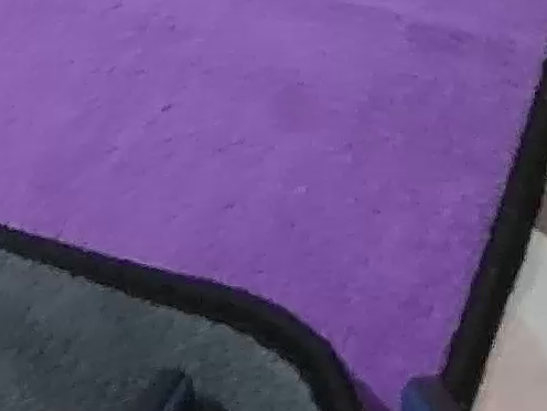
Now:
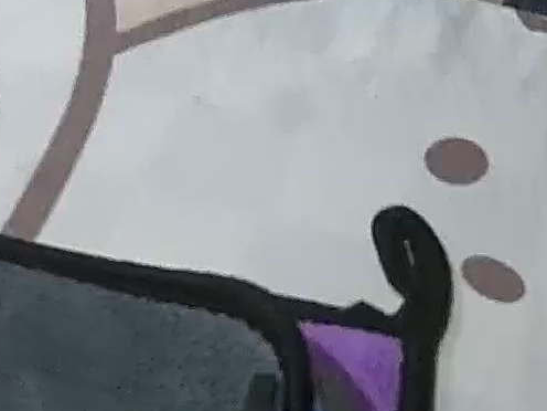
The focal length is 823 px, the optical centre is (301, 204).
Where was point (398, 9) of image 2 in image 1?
out of view
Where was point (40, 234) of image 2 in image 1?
out of view
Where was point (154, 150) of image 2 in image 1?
out of view
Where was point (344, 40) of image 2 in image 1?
out of view
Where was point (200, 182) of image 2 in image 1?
out of view
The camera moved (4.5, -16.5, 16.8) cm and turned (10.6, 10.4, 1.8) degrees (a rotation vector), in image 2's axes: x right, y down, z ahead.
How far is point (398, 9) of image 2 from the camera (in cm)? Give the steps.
In image 1: out of view, so can't triangulate
Depth ≈ 30.5 cm
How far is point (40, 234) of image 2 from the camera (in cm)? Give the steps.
In image 1: out of view, so can't triangulate
Depth ≈ 22.0 cm
